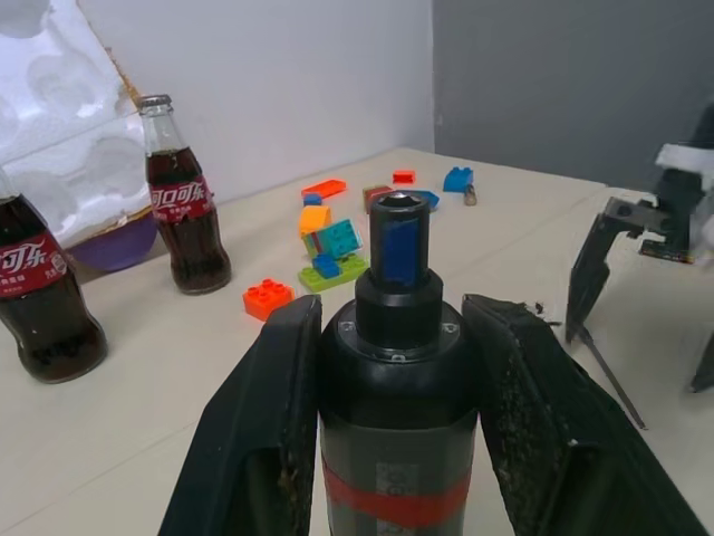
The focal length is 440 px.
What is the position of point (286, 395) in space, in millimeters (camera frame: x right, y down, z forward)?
(-10, 19, 65)

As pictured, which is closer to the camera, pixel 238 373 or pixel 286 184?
pixel 238 373

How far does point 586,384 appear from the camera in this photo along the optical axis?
0.212 feet

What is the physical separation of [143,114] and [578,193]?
51.0cm

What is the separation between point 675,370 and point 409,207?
0.289 m

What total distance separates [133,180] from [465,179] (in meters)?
0.420

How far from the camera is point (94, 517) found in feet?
0.757

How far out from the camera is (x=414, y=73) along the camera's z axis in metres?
0.851

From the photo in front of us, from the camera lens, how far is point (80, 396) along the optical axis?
0.321 metres

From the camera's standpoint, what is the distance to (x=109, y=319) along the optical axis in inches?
16.40

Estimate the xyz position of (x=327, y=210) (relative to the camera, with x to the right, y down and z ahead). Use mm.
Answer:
(-36, -73, 540)

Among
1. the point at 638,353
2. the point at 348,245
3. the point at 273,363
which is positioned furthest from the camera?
the point at 348,245

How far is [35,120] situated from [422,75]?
2.187 feet

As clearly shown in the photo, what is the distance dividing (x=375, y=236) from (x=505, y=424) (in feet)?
0.128

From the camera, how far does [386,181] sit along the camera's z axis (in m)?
0.709

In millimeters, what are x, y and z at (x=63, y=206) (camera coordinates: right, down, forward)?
(-299, -65, 445)

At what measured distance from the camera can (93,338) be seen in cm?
35.0

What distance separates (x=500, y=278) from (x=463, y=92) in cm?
55.6

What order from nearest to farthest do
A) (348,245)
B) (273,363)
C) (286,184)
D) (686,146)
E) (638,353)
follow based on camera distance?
(273,363), (686,146), (638,353), (348,245), (286,184)

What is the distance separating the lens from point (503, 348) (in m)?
0.075

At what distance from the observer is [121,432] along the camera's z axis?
285 mm

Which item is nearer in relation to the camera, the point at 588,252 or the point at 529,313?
the point at 529,313

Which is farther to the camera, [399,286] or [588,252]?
[588,252]
